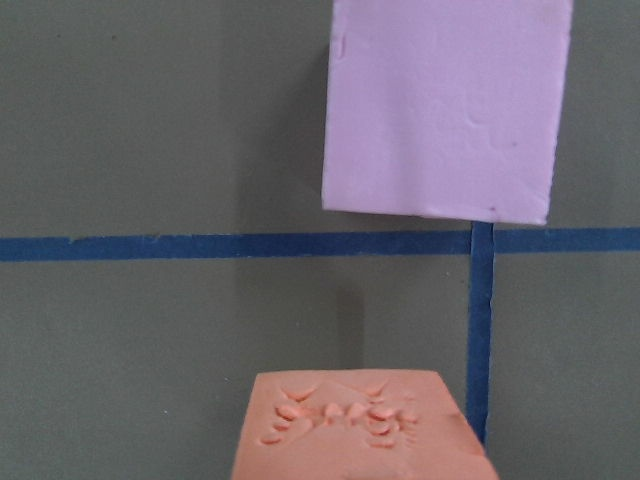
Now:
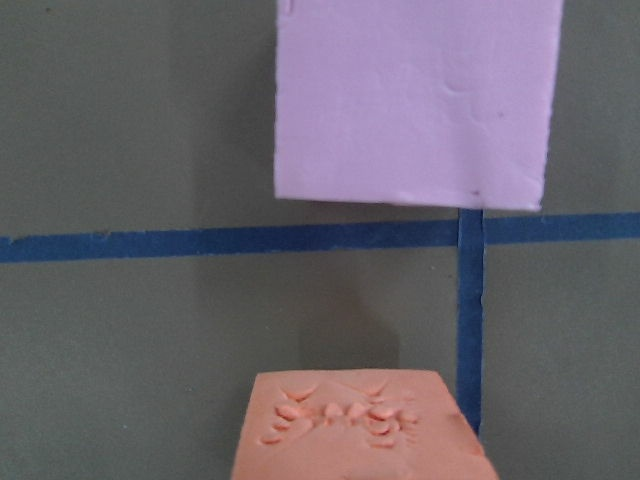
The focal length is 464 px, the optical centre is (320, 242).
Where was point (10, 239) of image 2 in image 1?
[70, 239]
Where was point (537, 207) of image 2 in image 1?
[543, 222]
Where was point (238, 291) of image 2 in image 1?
[272, 291]
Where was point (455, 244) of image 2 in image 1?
[468, 252]
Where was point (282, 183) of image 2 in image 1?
[329, 197]
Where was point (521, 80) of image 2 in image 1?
[532, 115]
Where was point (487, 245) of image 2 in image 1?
[496, 254]
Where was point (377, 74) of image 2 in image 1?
[412, 108]
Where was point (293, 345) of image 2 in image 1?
[320, 340]
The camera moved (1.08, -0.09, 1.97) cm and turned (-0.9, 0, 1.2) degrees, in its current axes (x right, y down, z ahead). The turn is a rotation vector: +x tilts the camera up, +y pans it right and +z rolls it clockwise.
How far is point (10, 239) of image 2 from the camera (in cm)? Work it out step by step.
Same point in image 1: (70, 239)
Lens distortion: small
Without the rotation = (70, 239) rotated by (0.9, 0, -1.2) degrees = (70, 237)
Disparity in x = 70 - 10 = 60 px
Pixels from centre = 70 - 320 = -250 px
Depth = (focal length * move right - pixels from centre * move ahead) / disparity = (464 * 1.08 - (-250) * 1.97) / 60 = (501.12 - (-492.5)) / 60 = 993.62 / 60 = 16.6 cm
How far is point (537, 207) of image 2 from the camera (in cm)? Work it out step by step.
Same point in image 1: (543, 222)
Lens distortion: small
Without the rotation = (543, 222) rotated by (0.9, 0, -1.2) degrees = (543, 210)
Disparity in x = 543 - 537 = 6 px, too small to triangulate
Depth by eye ≈ 10.7 cm
